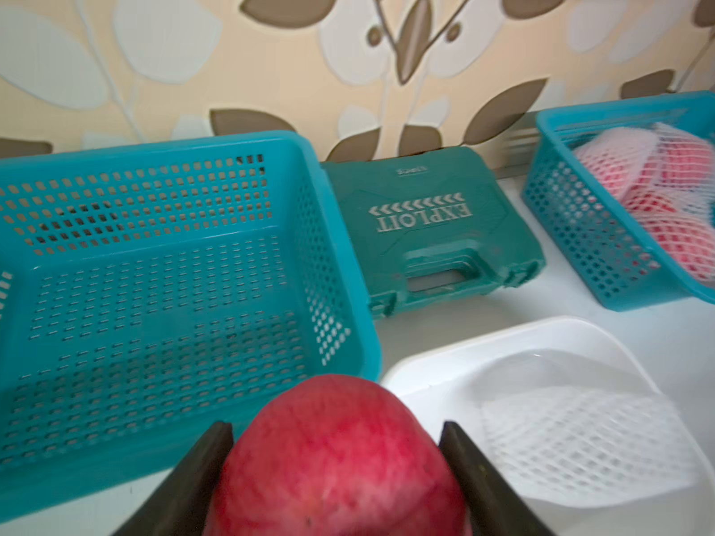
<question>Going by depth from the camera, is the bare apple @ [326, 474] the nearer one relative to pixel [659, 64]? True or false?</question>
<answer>true</answer>
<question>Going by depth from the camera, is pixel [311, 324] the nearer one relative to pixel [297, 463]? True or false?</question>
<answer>false</answer>
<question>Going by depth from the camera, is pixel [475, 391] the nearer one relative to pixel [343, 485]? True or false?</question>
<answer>false</answer>
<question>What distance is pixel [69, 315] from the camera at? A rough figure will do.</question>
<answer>28 centimeters</answer>
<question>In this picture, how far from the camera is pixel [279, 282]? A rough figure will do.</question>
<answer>33 centimeters</answer>
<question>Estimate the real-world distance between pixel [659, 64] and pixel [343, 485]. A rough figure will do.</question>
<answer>65 centimeters</answer>
